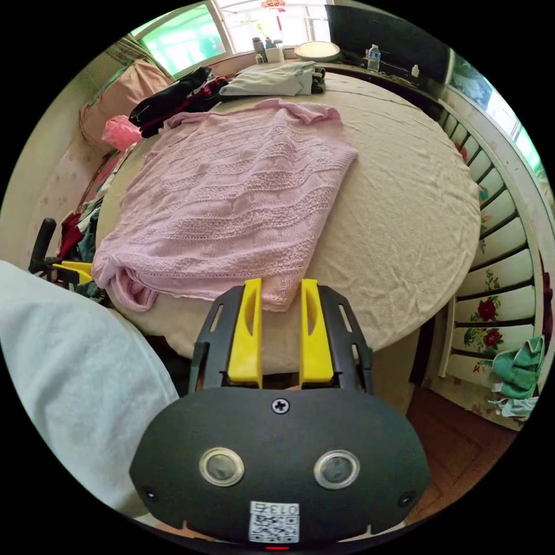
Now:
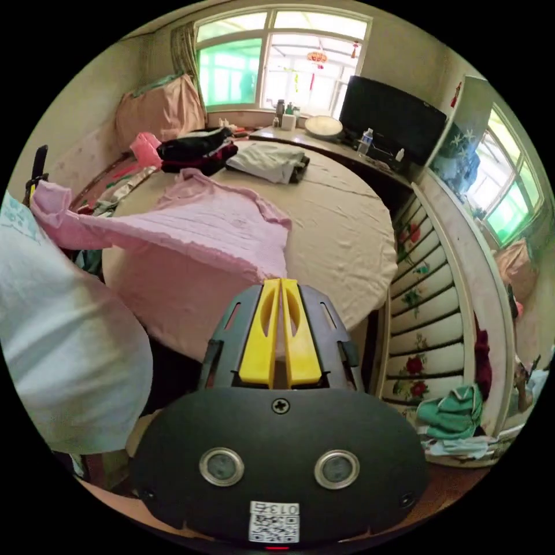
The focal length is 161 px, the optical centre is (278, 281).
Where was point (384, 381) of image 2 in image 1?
[453, 329]
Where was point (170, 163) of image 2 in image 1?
[150, 125]
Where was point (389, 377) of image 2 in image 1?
[458, 325]
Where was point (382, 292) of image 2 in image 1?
[478, 218]
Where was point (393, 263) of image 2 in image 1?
[473, 182]
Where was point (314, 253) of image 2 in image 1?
[394, 161]
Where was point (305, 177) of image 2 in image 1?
[327, 88]
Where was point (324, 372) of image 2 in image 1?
on the gripper
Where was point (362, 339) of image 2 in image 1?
hidden
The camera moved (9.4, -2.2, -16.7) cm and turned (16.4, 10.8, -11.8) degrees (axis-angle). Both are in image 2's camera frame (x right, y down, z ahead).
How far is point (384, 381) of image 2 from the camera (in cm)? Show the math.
Same point in image 1: (453, 329)
Lens distortion: too large to triangulate
Estimated depth: about 69.1 cm
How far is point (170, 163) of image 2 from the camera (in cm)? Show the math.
Same point in image 1: (150, 125)
Lens distortion: too large to triangulate
Estimated depth: about 57.0 cm
